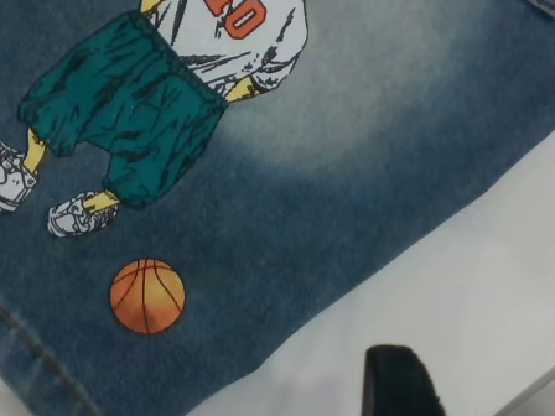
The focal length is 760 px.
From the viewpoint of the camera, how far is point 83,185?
279 mm

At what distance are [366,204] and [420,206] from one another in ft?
0.082

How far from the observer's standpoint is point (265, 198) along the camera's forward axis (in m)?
0.293

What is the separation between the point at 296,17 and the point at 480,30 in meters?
0.080

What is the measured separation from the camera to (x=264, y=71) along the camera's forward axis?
0.295 m

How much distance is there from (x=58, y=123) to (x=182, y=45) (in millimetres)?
54

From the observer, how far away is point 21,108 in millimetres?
275

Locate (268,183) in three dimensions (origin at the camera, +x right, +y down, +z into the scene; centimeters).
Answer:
(-0.4, -0.9, 29.3)

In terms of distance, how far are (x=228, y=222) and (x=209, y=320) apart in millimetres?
38

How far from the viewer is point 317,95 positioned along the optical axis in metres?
0.301

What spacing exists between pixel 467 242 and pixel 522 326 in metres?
0.045

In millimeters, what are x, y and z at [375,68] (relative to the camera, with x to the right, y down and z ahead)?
(39, -56, 310)

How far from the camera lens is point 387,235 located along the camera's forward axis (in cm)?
30.9

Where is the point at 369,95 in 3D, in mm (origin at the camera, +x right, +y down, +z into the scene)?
(37, -45, 309)

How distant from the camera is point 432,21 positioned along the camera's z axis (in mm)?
319

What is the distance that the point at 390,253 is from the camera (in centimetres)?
31.0

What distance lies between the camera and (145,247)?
0.283 m

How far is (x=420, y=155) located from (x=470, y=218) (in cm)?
3.7
